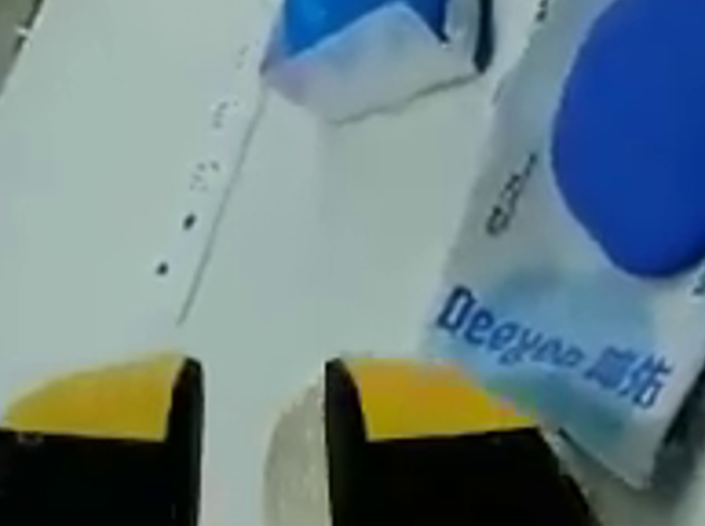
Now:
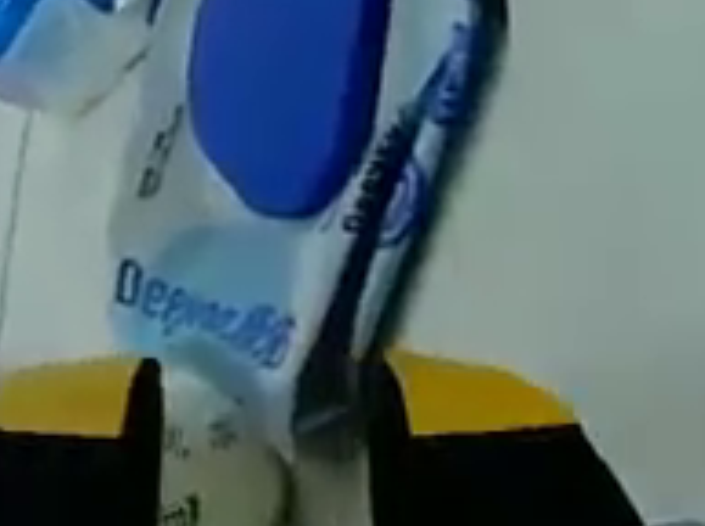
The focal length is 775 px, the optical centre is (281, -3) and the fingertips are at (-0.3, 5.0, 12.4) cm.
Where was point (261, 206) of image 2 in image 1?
[624, 262]
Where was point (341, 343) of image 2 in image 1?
[700, 392]
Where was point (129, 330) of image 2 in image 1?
[451, 354]
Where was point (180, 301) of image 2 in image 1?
[511, 334]
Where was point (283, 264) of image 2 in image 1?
[641, 317]
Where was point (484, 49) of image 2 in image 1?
out of view
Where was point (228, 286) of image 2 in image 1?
[575, 328]
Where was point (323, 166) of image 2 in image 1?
[692, 238]
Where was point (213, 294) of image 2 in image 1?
[555, 333]
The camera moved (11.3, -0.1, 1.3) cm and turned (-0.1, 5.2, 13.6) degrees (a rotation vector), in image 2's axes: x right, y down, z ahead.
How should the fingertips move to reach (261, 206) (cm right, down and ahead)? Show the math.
In image 1: (624, 262)
Lens distortion: too large to triangulate
Depth by eye ≈ 21.2 cm
Right of the camera ≈ -0.6 cm
Down from the camera ≈ 5.9 cm
Offset = (right, down, depth) − fingertips = (-0.6, 5.9, 21.2) − (-0.3, 5.0, 12.4) = (-0.3, 0.9, 8.8) cm
Between the fingers? no
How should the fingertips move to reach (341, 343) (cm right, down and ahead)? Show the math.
In image 1: (700, 392)
Lens distortion: too large to triangulate
Depth by eye ≈ 17.7 cm
Right of the camera ≈ 1.5 cm
Down from the camera ≈ 8.5 cm
Offset = (right, down, depth) − fingertips = (1.5, 8.5, 17.7) − (-0.3, 5.0, 12.4) = (1.8, 3.5, 5.3) cm
Between the fingers? no
